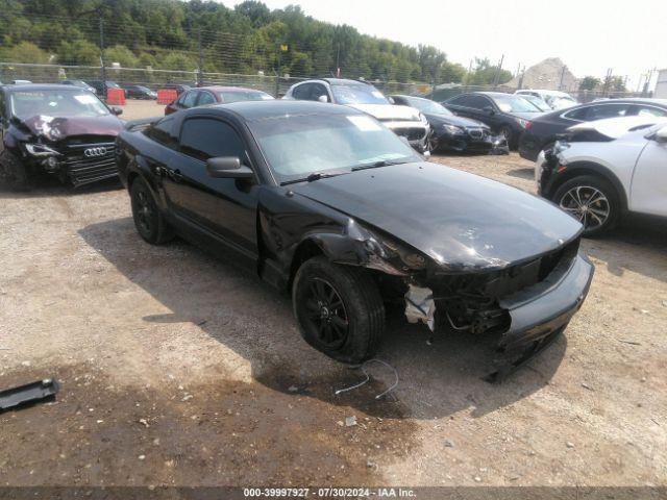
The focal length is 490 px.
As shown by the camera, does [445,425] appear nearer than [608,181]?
Yes

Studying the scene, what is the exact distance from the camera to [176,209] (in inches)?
182

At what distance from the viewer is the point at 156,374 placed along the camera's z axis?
10.2 ft

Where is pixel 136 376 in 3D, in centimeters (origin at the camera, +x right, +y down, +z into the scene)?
(-125, 80, 308)

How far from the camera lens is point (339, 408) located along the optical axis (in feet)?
9.12

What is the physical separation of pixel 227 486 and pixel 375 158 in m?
2.68

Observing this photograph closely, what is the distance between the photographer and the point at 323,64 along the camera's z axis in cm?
3647

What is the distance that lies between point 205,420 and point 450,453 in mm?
1320

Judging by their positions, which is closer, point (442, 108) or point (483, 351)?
point (483, 351)

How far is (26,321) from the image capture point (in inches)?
147

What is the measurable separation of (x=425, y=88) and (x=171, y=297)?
2980cm

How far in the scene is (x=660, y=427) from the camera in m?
2.69

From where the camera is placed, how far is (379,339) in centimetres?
302

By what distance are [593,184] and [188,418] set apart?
4.94m

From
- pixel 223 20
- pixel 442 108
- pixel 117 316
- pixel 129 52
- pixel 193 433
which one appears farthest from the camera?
pixel 223 20

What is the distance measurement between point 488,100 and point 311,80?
5.11 meters

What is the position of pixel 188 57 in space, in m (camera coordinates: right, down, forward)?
(-10.53, -13.92, 35.28)

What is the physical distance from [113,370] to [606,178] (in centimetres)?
523

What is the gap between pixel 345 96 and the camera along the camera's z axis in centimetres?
985

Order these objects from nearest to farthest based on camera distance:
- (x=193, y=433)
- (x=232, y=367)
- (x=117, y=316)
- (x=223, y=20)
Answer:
(x=193, y=433)
(x=232, y=367)
(x=117, y=316)
(x=223, y=20)

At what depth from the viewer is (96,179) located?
7340 millimetres

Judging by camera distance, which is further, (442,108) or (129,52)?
(129,52)

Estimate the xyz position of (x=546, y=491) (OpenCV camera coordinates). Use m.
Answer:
(0.99, 1.12, 2.26)
